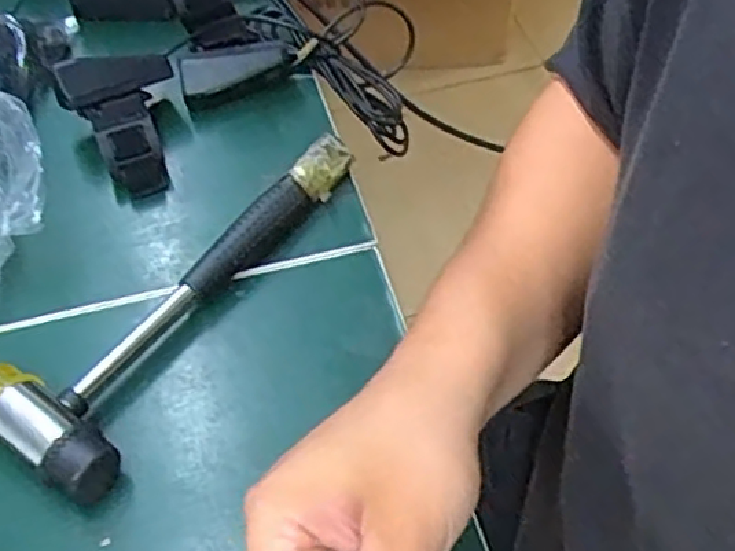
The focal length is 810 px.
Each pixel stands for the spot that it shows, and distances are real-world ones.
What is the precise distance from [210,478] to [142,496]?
0.108 feet

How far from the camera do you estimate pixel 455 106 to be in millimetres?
1658

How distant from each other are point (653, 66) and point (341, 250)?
0.712ft

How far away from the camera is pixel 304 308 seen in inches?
17.52

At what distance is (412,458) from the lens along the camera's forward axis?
28.2 cm

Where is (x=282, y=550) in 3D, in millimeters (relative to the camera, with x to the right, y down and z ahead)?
(-29, 93, 271)

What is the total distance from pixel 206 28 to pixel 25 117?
13.4 centimetres

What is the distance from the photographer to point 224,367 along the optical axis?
421 millimetres

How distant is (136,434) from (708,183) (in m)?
0.282

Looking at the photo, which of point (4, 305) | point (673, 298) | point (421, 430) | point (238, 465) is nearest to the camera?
point (673, 298)

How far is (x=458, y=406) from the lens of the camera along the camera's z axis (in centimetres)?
29.6

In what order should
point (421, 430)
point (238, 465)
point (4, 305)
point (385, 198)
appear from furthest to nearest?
1. point (385, 198)
2. point (4, 305)
3. point (238, 465)
4. point (421, 430)

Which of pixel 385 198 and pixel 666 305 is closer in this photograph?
pixel 666 305

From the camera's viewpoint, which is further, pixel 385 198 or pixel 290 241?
pixel 385 198

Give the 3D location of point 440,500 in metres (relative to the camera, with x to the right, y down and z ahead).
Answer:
(0.025, 0.077, 0.279)

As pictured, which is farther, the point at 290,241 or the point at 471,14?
the point at 471,14

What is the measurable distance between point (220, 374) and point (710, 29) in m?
0.277

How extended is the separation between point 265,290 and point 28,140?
0.151 metres

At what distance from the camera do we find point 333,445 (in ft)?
0.937

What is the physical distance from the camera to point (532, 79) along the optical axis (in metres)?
1.696

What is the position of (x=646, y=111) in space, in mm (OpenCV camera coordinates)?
(98, -58, 291)

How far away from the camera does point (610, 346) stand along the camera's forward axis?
29.3 cm

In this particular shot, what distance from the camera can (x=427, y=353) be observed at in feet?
1.018
